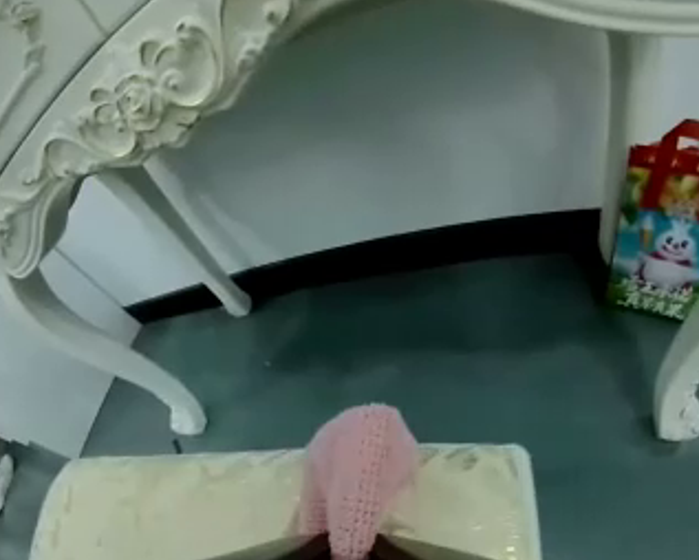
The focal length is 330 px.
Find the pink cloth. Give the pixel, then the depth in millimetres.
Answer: [362, 453], 96 millimetres
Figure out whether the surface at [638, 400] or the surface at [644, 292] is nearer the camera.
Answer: surface at [638, 400]
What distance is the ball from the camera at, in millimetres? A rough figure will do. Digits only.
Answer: Not in view.
